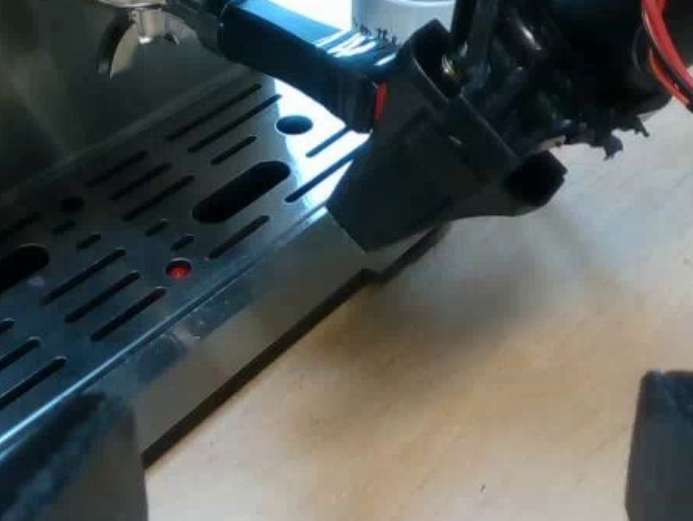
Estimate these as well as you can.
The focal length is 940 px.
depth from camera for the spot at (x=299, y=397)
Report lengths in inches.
16.3 inches.
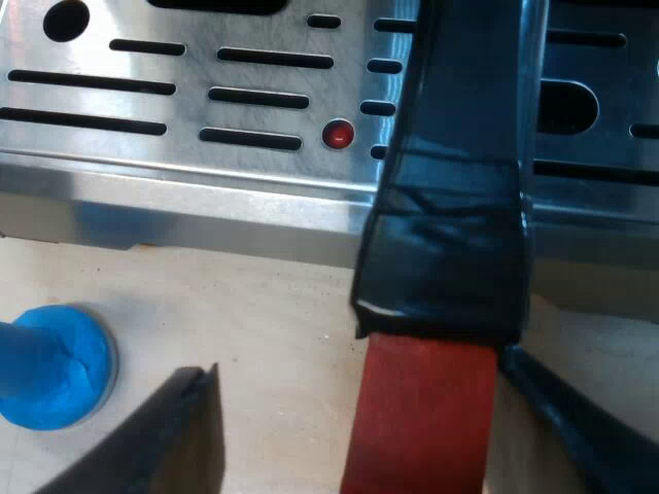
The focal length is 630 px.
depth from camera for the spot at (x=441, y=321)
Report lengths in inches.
3.6 inches.
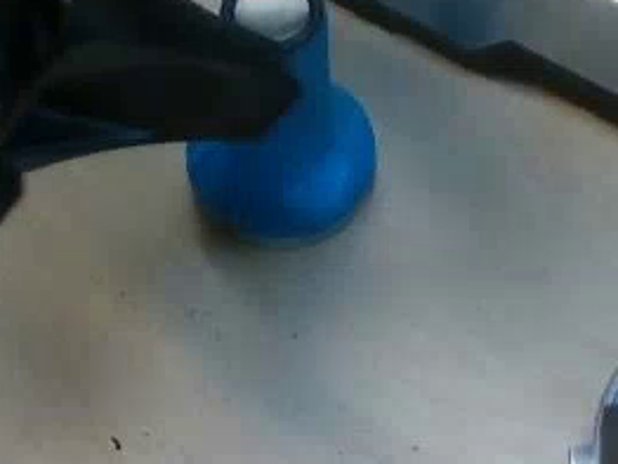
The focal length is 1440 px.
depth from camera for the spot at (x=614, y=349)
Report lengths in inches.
14.5 inches.
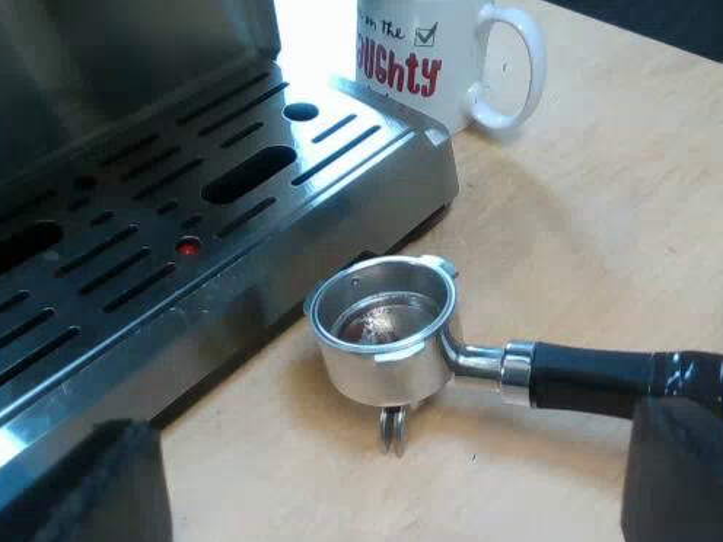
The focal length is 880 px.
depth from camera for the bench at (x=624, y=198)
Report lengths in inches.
20.2 inches.
